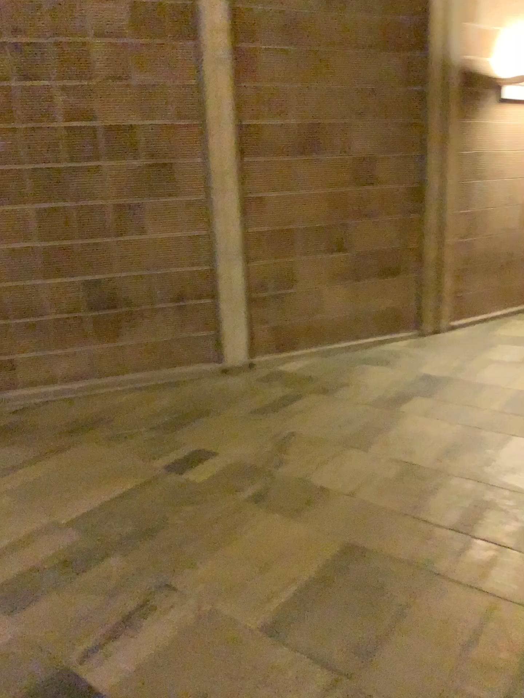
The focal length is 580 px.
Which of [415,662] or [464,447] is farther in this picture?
[464,447]

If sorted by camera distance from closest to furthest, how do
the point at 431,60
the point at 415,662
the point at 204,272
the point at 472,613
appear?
the point at 415,662
the point at 472,613
the point at 204,272
the point at 431,60

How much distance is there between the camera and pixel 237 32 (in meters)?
4.13

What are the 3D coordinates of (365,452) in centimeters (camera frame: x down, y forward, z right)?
(59, 309, 56)

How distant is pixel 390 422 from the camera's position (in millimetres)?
3445

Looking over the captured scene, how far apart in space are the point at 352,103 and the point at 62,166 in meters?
2.30

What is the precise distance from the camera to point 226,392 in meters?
4.09

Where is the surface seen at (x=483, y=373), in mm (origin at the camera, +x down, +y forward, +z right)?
(233, 4203, 1605)

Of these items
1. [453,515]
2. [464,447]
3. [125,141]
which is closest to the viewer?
[453,515]

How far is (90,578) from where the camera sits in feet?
7.11

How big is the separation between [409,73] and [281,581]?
4.25 meters

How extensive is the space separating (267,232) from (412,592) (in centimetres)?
312

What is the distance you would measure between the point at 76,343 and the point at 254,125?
2.07 m

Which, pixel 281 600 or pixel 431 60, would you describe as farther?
pixel 431 60

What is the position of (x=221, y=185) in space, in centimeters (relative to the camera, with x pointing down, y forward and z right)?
(-115, 430, -29)

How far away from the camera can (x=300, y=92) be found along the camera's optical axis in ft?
14.6

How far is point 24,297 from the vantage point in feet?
13.2

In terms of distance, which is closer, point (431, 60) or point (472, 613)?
point (472, 613)

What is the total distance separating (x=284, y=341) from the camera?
4.86 metres

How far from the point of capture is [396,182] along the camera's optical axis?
4996mm

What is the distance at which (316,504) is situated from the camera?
2602 millimetres

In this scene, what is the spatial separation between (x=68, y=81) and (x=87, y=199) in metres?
0.75

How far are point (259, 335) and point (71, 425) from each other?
171 cm
